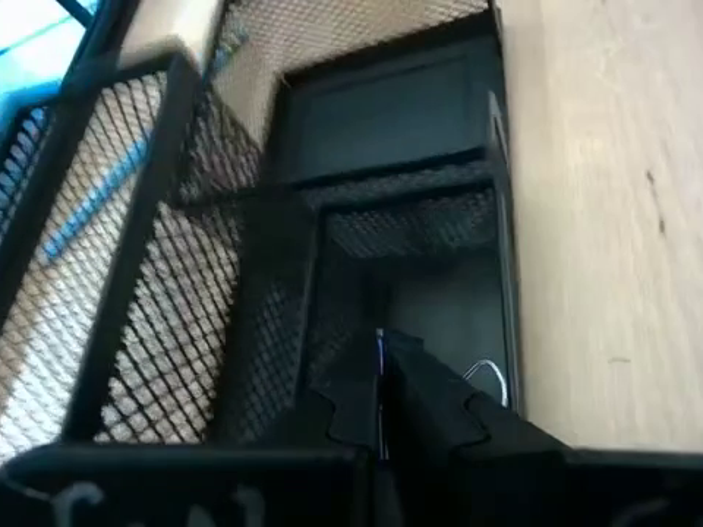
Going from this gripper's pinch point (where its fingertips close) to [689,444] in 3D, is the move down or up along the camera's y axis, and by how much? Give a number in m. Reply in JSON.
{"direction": "down", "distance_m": 0.023}

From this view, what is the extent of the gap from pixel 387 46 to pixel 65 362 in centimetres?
21.7

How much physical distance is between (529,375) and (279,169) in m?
0.137

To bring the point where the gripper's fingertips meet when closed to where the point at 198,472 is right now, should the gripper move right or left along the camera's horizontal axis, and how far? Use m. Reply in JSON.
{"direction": "left", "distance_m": 0.018}

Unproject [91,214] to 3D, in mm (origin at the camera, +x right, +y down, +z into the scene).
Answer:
(-153, -29, 273)

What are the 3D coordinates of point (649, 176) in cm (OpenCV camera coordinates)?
(9.0, -2.6, 14.6)

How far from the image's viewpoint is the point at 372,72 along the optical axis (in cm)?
21.6

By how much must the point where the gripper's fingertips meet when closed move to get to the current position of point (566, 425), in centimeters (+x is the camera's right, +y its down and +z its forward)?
(5.1, 2.3, 1.8)

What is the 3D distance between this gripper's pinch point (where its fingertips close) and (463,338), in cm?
4.4

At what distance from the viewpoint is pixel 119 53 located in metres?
0.351

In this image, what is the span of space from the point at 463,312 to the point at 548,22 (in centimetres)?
12.4

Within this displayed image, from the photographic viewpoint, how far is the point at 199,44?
0.304 m

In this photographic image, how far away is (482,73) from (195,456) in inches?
7.46

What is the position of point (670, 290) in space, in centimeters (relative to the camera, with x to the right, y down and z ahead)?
(8.6, 0.7, 13.1)

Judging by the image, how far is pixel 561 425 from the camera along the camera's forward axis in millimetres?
128

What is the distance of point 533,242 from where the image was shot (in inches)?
6.02

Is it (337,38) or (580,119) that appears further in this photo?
(337,38)

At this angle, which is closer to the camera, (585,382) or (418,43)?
(585,382)

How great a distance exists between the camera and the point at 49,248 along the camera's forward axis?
0.904 ft

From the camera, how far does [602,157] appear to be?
155 millimetres

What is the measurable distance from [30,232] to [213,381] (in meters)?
0.197

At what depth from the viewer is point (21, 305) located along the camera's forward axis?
10.40 inches

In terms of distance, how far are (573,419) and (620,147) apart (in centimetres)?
8.8

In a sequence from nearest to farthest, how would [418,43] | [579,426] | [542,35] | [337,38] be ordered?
[579,426] → [542,35] → [418,43] → [337,38]

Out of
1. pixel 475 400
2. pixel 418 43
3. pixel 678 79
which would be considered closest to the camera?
pixel 475 400

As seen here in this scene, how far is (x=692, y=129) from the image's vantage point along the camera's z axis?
0.147 m

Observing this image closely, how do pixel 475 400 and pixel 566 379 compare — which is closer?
pixel 475 400
